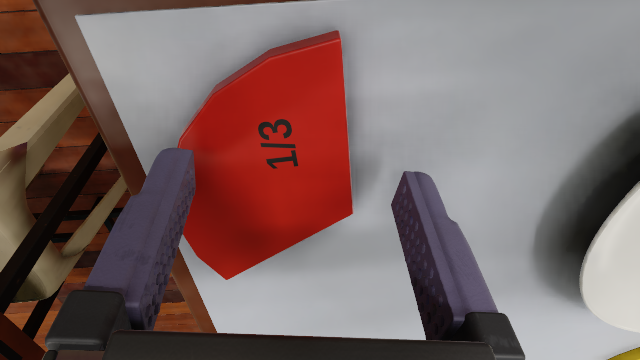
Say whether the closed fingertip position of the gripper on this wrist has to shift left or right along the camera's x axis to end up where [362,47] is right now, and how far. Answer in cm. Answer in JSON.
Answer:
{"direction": "right", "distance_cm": 2.1}

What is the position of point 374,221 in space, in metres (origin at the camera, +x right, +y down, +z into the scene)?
(0.025, 0.019, 0.176)

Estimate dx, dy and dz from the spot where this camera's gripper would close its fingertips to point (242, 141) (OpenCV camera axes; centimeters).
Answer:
(-2.0, -1.3, 0.3)

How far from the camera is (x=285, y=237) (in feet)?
0.55

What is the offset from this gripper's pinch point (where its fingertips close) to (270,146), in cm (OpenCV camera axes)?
(-1.1, -1.1, 0.4)

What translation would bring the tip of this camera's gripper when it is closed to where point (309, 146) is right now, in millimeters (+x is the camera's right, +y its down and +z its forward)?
(3, -12, 6)

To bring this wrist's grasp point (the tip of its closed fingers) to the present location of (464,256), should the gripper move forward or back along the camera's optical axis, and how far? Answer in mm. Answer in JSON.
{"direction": "back", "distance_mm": 28}

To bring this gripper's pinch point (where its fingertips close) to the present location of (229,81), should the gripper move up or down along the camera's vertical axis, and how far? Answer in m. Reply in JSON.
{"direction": "up", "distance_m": 0.031}

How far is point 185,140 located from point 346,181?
0.06m

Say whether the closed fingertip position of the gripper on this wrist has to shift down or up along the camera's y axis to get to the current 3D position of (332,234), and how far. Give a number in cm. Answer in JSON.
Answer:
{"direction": "down", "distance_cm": 2.6}

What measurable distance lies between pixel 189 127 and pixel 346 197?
0.214 feet

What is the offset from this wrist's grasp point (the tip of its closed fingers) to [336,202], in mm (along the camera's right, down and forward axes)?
(14, 10, 25)

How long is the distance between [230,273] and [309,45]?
0.12 m

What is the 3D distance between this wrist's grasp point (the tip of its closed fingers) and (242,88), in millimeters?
35

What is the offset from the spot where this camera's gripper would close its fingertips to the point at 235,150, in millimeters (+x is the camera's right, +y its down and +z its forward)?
(-23, -10, 6)

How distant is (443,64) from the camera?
0.416 ft

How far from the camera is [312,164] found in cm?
14.2

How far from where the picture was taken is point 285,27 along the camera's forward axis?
0.382ft

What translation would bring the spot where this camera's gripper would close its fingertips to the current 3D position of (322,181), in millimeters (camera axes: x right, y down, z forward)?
(8, 1, 17)

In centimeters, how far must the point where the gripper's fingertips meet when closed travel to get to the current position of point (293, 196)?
2.3
